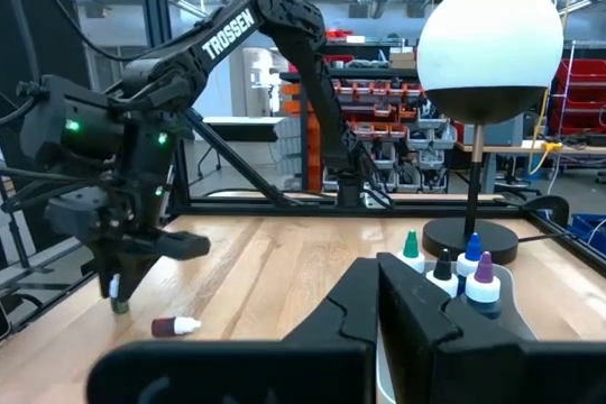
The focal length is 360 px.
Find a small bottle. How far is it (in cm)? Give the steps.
Location: (481, 297)
Opposite edges: (465, 287), (499, 285)
Size in the image = √((499 - 465)² + (287 - 285)²) = 34 px
Real size ≈ 2.8 cm
Distance = focal length · real size / size in the image = 360 · 2.8 / 34 = 29.6 cm
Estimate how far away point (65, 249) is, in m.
2.359
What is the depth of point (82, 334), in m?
0.385
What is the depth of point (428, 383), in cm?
6.2
